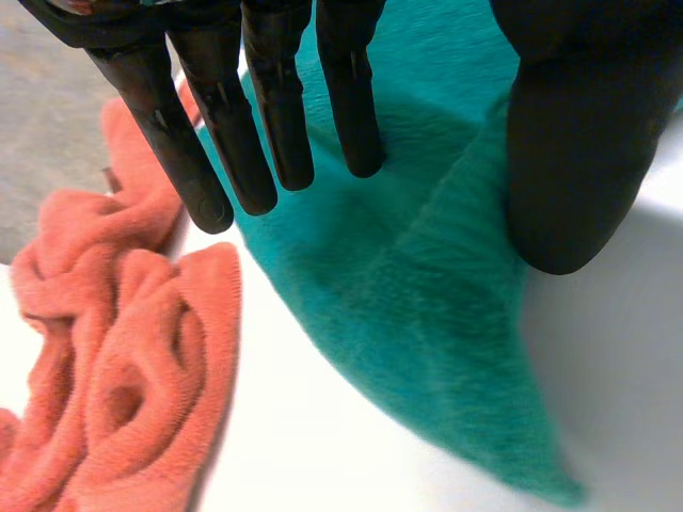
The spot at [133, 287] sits 0.25 m from the camera.
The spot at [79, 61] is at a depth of 0.55 m.
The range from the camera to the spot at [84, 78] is 0.56 m.
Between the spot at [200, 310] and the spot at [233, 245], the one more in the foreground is the spot at [200, 310].
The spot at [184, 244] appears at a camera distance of 0.32 m.
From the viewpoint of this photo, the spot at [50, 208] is 0.28 m away.
